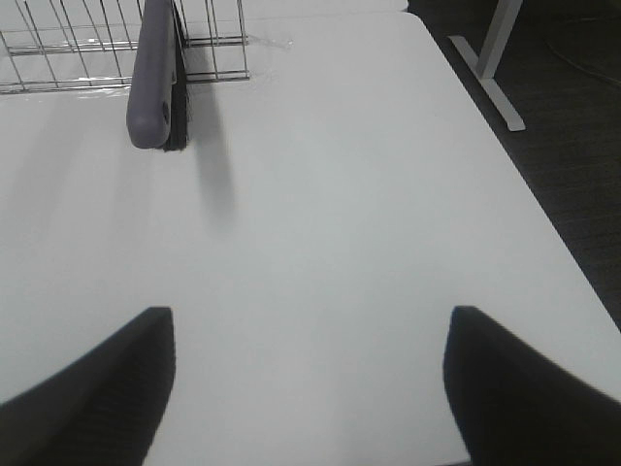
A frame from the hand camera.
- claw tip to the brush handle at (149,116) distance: 26 cm
